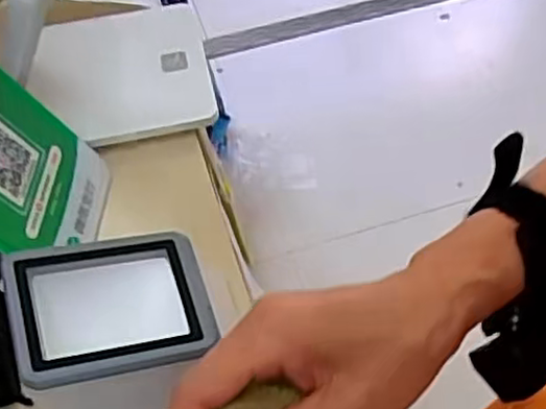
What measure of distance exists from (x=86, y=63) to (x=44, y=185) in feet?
0.470

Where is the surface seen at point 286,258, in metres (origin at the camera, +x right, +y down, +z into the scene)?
(0.032, 0.116, 1.498)

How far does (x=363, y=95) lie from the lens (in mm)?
1928

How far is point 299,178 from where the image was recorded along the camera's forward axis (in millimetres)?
1608

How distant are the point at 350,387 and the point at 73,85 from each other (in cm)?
40.1

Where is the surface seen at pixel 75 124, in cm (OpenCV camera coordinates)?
(-15.1, -5.8, 59.5)

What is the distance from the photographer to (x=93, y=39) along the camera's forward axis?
0.629 meters

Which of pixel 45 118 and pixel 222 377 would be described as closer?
pixel 222 377

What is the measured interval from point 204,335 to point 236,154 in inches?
45.19

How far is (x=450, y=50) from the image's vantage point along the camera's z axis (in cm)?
190.8

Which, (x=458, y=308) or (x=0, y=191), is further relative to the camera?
(x=0, y=191)

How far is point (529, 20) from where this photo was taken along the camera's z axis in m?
1.917

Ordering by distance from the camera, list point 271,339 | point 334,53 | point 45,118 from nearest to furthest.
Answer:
point 271,339
point 45,118
point 334,53

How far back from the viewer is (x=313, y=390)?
0.289 m

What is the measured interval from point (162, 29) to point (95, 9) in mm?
63

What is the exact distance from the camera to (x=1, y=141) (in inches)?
19.09

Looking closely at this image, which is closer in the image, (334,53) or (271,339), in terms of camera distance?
(271,339)

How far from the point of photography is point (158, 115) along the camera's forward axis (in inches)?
23.91

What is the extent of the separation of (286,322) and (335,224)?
4.545 ft

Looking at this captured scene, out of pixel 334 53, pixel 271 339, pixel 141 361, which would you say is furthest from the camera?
pixel 334 53

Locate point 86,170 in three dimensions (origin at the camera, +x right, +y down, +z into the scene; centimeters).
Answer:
(-13.1, -2.1, 54.1)

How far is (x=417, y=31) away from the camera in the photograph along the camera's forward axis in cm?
188.0

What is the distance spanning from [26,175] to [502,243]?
1.046 feet
